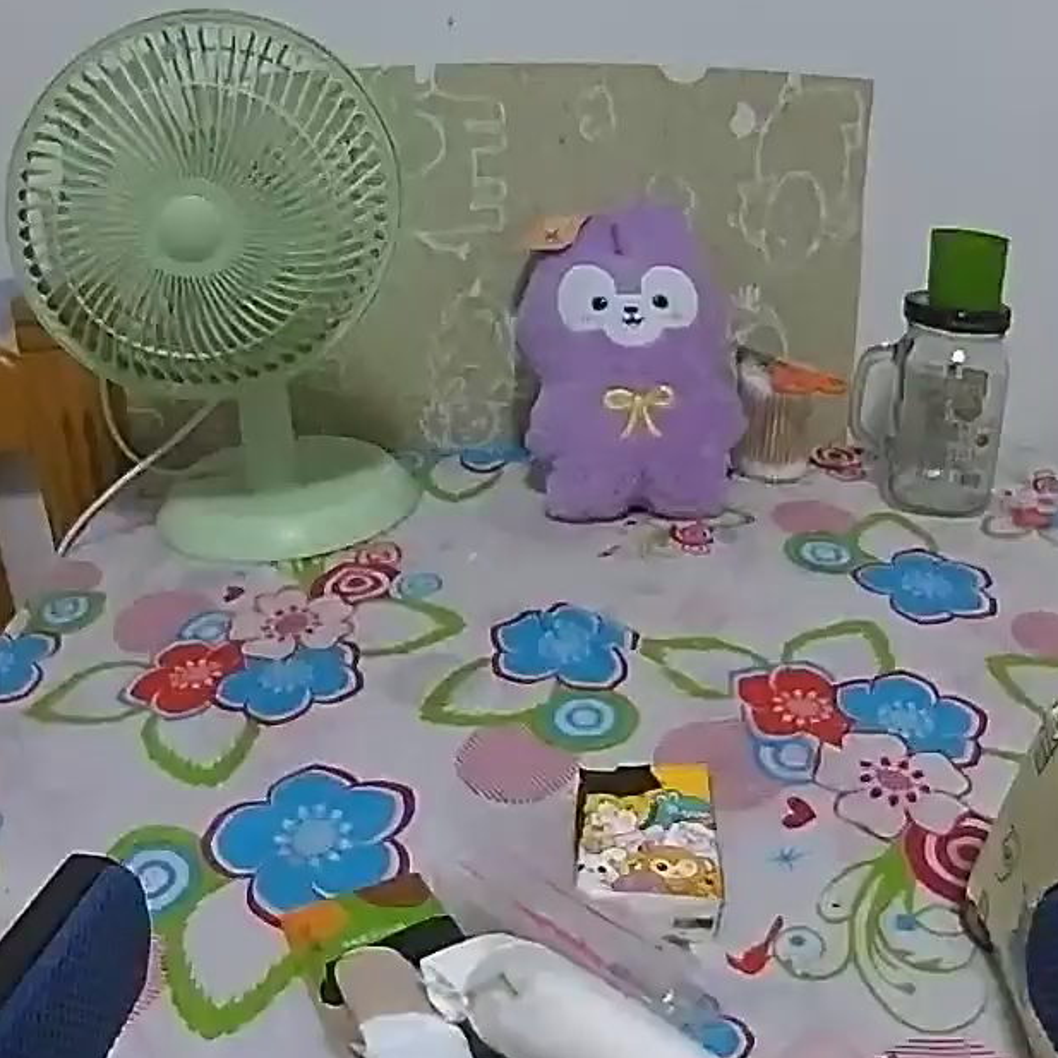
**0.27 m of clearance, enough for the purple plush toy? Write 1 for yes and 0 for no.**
1

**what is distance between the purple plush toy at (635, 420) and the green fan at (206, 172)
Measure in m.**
0.297 m

